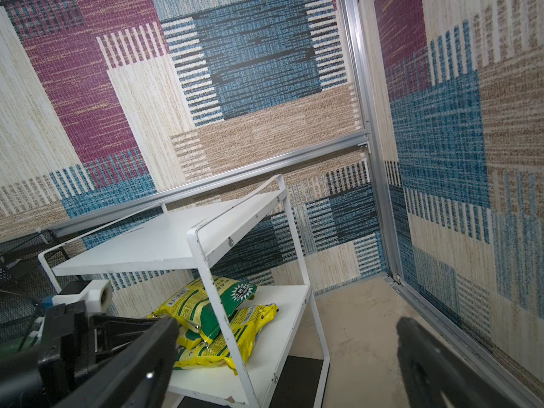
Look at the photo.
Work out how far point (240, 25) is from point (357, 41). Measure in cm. 27.7
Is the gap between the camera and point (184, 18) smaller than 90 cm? Yes
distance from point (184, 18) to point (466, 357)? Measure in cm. 85.4
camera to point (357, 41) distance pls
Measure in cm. 53.3
